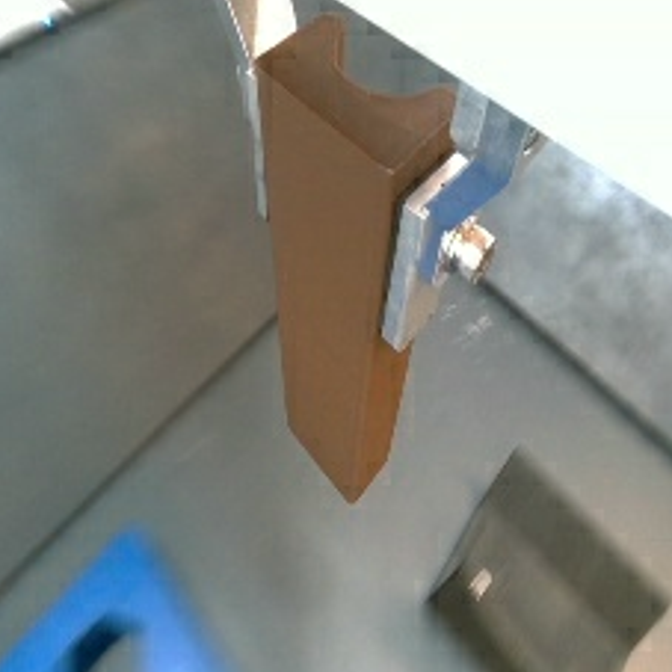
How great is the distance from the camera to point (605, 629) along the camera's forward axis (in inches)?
13.05

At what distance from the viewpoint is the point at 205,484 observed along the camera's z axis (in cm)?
34.5

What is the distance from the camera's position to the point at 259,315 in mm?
401

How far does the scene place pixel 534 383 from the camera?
1.401ft

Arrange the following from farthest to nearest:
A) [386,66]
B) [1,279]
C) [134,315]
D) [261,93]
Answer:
[386,66]
[134,315]
[1,279]
[261,93]

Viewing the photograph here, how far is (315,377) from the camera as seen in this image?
183 mm

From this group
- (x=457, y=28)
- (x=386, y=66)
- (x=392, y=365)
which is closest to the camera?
(x=457, y=28)

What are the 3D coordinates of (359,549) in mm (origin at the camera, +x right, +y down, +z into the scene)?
(17, 118, 340)

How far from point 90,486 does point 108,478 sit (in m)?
0.01

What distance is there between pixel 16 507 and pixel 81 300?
0.11m

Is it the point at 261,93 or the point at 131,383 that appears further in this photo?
the point at 131,383

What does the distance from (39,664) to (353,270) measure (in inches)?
9.69

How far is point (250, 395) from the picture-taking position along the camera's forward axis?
1.255 feet

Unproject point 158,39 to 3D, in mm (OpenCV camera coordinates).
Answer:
(-130, -162, 333)

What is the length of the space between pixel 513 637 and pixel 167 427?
0.879ft

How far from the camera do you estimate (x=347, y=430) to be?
183 millimetres

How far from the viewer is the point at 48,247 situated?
29.5cm

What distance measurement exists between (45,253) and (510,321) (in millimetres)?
394

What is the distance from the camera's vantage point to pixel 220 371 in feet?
1.27

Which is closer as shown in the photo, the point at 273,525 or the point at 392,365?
the point at 392,365

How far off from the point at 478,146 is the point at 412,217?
17 millimetres

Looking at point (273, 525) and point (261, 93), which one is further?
point (273, 525)

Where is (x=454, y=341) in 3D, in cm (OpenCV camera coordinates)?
(10.9, 0.4, 43.5)
